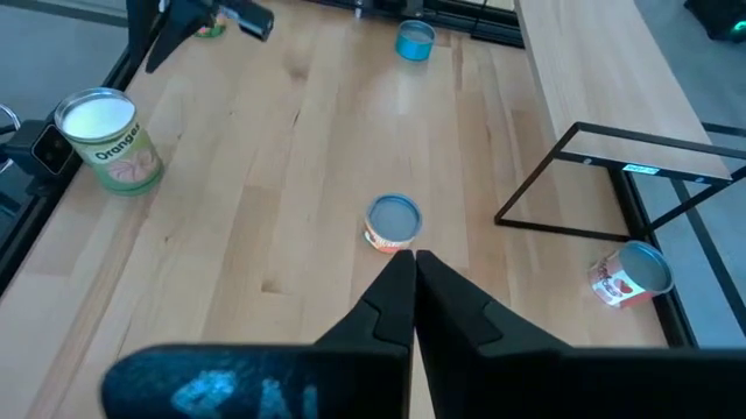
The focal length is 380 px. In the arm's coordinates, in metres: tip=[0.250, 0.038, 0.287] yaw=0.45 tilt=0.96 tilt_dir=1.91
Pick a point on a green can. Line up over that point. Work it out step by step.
Green can: pixel (97, 122)
Where the gripper would land: (332, 398)
Offset right in the image ≈ -0.249 m
Offset up in the image ≈ 0.219 m
Image right, in the arm's axes = (cos(yaw), sin(yaw)) = (cos(0.45), sin(0.45)) = (0.900, 0.435)
Image up, in the arm's axes = (-sin(yaw), cos(yaw)) = (-0.435, 0.900)
Move = offset right × image right + offset up × image up = -0.249 × (0.900, 0.435) + 0.219 × (-0.435, 0.900) = (-0.319, 0.089) m
New position = tip + move = (0.250, 0.038) + (-0.319, 0.089) = (-0.069, 0.127) m
Length of the move = √((-0.319)² + 0.089²) = 0.331 m
Lined up before moving (within 0.02 m)? 0.331 ≥ 0.02, so no
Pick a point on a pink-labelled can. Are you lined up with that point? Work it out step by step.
Pink-labelled can: pixel (631, 277)
Where the gripper would land: (332, 398)
Offset right in the image ≈ 0.325 m
Offset up in the image ≈ 0.123 m
Image right, in the arm's axes = (cos(yaw), sin(yaw)) = (cos(0.45), sin(0.45)) = (0.900, 0.435)
Image up, in the arm's axes = (-sin(yaw), cos(yaw)) = (-0.435, 0.900)
Move = offset right × image right + offset up × image up = 0.325 × (0.900, 0.435) + 0.123 × (-0.435, 0.900) = (0.239, 0.252) m
New position = tip + move = (0.250, 0.038) + (0.239, 0.252) = (0.489, 0.290) m
Length of the move = √(0.239² + 0.252²) = 0.347 m
Lined up (within 0.02 m)? 0.347 ≥ 0.02, so no
